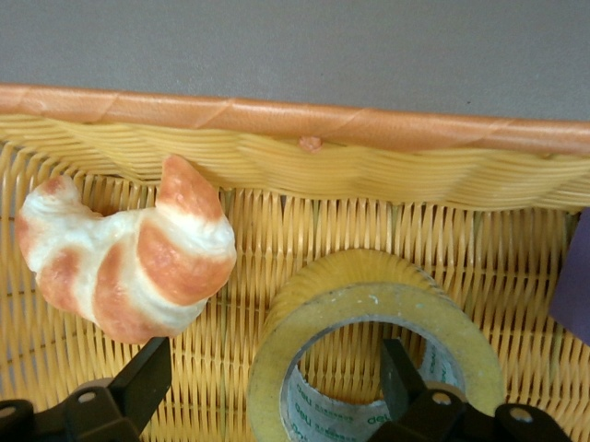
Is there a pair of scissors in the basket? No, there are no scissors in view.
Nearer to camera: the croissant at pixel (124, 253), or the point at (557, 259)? croissant at pixel (124, 253)
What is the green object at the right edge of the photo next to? It's purple, not green, and it's next to the basket's woven side
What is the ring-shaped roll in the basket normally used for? sticking or sealing things
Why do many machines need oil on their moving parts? Oil reduces friction, so the parts move smoothly and wear out more slowly.
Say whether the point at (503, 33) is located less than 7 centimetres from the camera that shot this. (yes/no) no
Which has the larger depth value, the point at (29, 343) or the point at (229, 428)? point at (229, 428)
